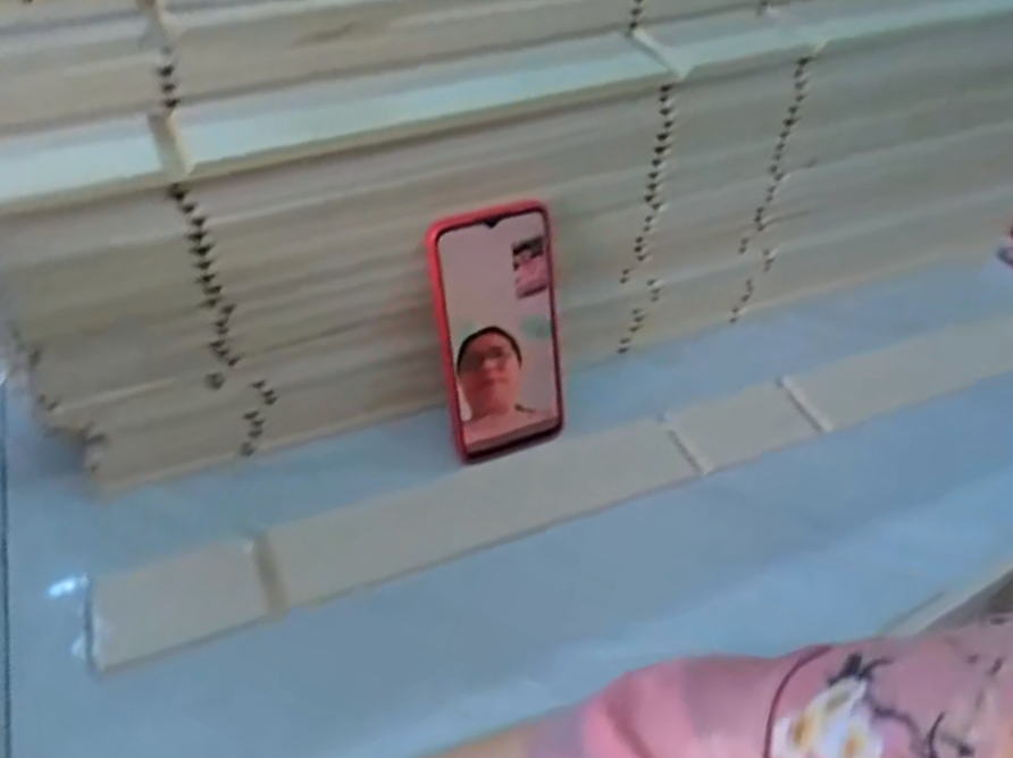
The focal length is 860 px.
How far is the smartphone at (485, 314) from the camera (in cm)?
53.7
